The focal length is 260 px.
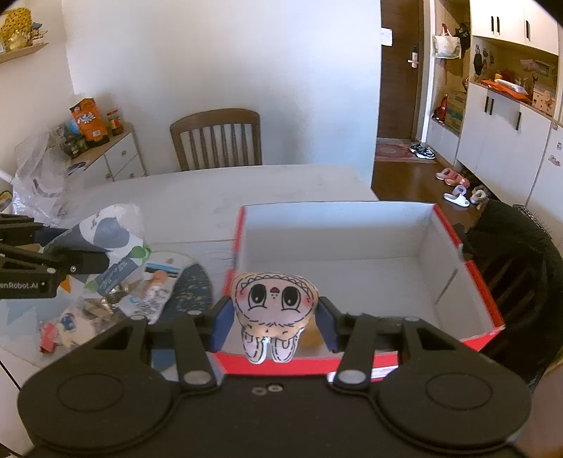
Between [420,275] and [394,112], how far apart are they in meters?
2.877

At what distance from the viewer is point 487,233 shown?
48.9 centimetres

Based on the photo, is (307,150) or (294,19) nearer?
(294,19)

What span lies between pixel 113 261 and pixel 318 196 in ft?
1.457

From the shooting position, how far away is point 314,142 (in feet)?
4.150

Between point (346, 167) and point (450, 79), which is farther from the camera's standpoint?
point (450, 79)

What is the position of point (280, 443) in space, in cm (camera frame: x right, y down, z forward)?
(0.1, 3.7, 3.8)

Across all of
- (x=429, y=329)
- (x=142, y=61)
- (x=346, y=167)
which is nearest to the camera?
(x=429, y=329)

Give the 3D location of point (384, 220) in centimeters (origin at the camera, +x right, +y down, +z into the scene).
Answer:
(15.3, -2.9, 35.0)

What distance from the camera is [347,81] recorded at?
104.6cm

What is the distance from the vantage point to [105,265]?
172 mm

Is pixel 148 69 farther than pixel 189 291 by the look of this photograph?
Yes

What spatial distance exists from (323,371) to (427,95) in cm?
307.7

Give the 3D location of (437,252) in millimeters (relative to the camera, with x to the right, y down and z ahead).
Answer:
(225, 15, 316)

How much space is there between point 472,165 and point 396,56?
1.414 meters

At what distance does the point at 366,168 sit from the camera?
4.432 feet

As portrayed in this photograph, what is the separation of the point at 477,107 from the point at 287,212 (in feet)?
7.562

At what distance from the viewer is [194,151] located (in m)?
1.249

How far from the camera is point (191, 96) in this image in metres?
1.089

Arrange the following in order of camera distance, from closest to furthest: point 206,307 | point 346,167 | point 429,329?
point 429,329 < point 206,307 < point 346,167

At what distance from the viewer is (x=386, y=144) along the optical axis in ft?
8.648

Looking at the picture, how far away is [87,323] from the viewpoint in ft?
0.944

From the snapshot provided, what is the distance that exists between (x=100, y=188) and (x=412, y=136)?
10.383ft
